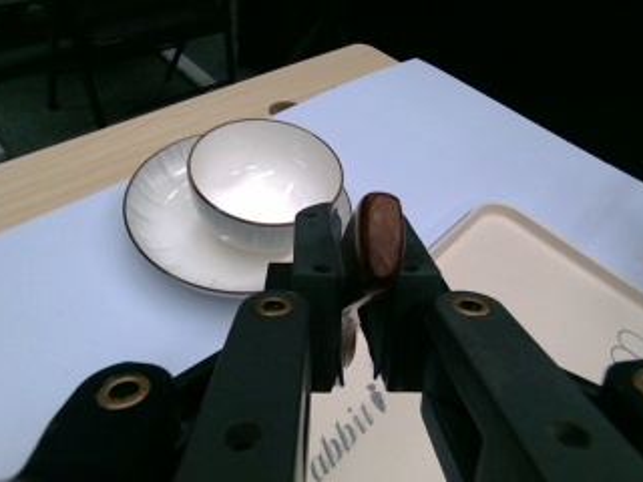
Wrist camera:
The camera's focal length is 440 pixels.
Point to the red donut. I can't answer that: there isn't a red donut in the photo.
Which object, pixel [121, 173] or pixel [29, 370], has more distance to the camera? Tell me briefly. That would be pixel [121, 173].
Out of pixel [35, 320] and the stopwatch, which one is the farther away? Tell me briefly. I don't see the stopwatch anywhere in the frame.
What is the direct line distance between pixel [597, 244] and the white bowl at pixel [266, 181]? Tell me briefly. 34.7 cm or so.
